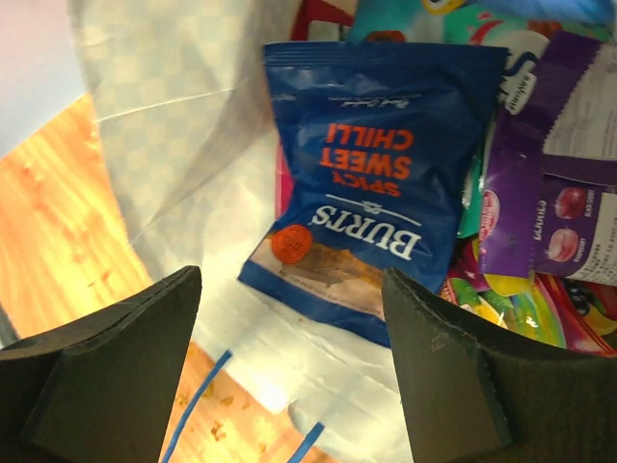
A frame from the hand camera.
Which is closer: the surface at (161, 177), the surface at (252, 311)? Answer: the surface at (161, 177)
I'd like the distance from the camera to the surface at (106, 408). Answer: 80 mm
What's the distance from my viewpoint to the paper bag located at (164, 145)? Answer: 195 mm
